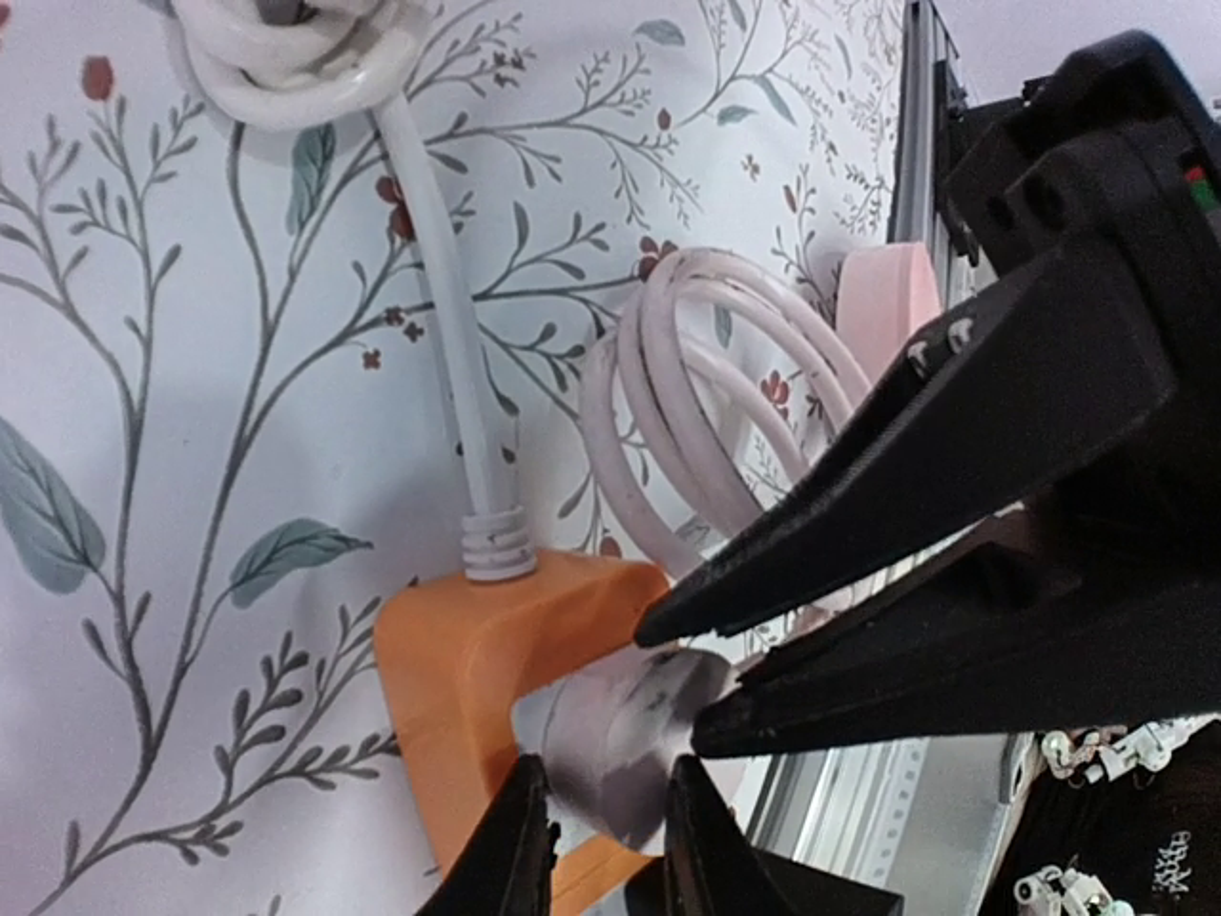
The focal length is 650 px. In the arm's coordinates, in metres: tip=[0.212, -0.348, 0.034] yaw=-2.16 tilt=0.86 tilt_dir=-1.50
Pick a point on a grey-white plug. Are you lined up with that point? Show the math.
Grey-white plug: at (615, 733)
Where the gripper would land if it went straight down: (607, 784)
Offset right in the image ≈ -0.003 m
Offset up in the image ≈ 0.011 m
Image right, in the arm's axes = (cos(yaw), sin(yaw)) = (cos(-2.16), sin(-2.16)) = (-0.556, -0.831)
Image up, in the arm's axes = (-sin(yaw), cos(yaw)) = (0.831, -0.556)
Move = offset right × image right + offset up × image up = -0.003 × (-0.556, -0.831) + 0.011 × (0.831, -0.556) = (0.011, -0.004) m
Goal = tip + move = (0.212, -0.348) + (0.011, -0.004) = (0.223, -0.352) m
Length of the move = √(0.011² + (-0.004)²) = 0.012 m
Lined up (within 0.02 m)? 0.012 < 0.02, so yes
